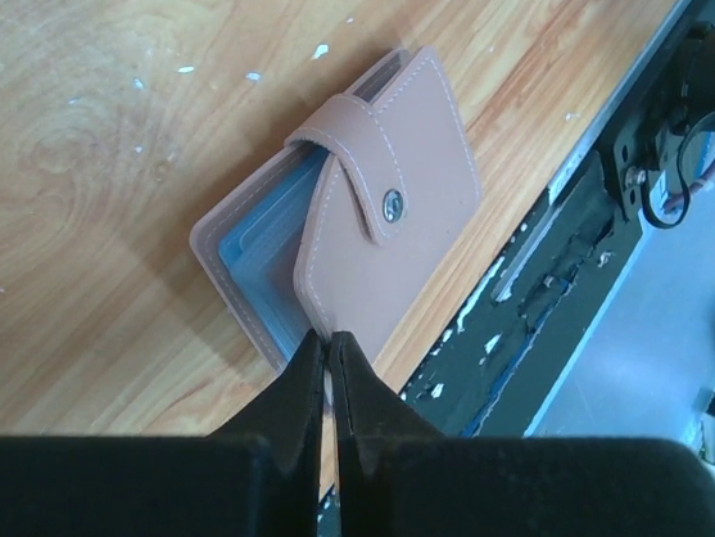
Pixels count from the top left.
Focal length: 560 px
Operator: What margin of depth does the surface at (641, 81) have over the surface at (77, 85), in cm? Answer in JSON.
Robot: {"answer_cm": 20.3}
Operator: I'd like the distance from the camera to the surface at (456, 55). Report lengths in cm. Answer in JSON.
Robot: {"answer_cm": 21.8}
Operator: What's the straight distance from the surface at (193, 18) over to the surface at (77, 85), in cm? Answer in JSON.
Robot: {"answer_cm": 3.6}
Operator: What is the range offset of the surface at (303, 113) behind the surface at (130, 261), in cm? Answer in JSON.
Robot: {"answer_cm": 2.7}
